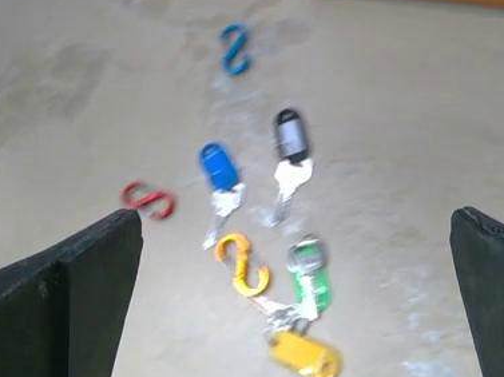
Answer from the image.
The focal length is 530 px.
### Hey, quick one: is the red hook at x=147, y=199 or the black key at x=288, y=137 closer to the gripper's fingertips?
The black key.

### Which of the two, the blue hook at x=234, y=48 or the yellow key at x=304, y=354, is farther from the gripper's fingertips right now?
The blue hook.

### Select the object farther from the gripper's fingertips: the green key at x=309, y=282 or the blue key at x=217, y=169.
The blue key.

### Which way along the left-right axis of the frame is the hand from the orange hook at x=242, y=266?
Right.

